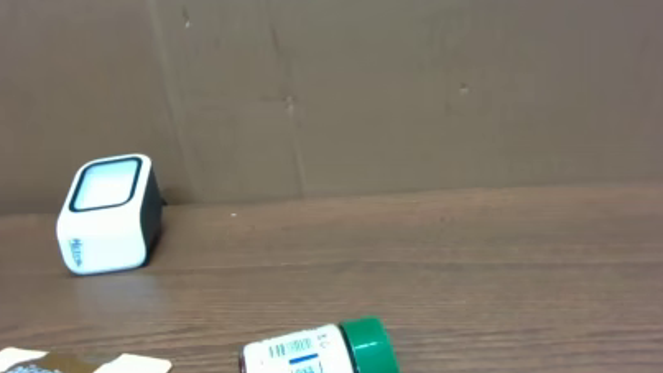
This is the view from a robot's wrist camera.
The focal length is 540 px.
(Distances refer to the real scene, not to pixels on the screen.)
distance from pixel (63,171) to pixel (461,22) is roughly 0.548 metres
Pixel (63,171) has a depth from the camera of 0.721 metres.
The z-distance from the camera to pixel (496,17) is 0.539 metres.
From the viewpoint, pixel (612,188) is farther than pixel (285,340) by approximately 0.269 metres.
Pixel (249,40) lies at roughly 0.594 metres from the camera.
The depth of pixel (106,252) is 0.537 metres.
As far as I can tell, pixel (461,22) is 0.547 metres from the camera.
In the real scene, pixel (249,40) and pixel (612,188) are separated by 0.417 metres, point to point.
